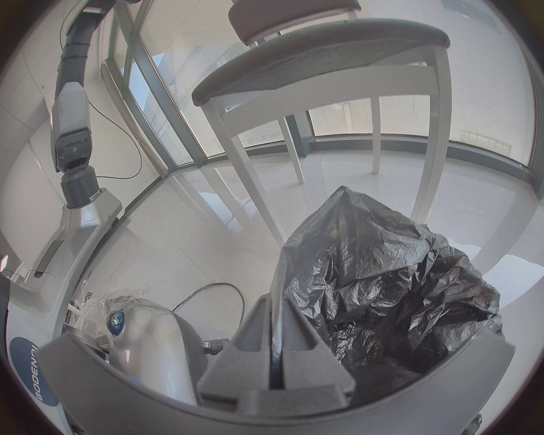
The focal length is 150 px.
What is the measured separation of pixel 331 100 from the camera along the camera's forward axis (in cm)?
14.7

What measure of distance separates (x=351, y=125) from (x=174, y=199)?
5.048ft

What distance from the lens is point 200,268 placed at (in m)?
0.537

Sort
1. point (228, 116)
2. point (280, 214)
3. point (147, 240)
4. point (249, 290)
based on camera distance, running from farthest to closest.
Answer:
1. point (147, 240)
2. point (280, 214)
3. point (249, 290)
4. point (228, 116)

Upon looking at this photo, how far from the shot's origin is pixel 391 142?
22.03 inches

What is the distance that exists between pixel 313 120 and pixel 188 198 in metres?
1.090

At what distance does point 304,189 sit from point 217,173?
93.5 cm

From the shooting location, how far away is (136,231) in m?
1.181

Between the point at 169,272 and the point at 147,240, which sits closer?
the point at 169,272

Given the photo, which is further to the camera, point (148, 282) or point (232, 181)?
point (232, 181)

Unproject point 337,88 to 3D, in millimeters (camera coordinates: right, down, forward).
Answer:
(79, -156, 136)

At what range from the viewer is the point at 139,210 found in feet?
5.490

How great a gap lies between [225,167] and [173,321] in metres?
1.288

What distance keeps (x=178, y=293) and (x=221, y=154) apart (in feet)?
4.595

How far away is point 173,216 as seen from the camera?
3.326ft

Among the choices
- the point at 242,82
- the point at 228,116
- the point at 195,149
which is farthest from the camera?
the point at 195,149

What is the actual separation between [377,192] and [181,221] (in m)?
1.068

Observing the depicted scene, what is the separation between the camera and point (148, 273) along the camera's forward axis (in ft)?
2.130

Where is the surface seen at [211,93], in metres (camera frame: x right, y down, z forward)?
(-0.083, -0.169, 0.158)

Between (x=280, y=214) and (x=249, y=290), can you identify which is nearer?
(x=249, y=290)

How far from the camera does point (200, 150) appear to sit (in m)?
1.612

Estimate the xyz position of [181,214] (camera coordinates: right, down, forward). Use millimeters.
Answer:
(-644, -20, 962)

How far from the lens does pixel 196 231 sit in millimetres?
736
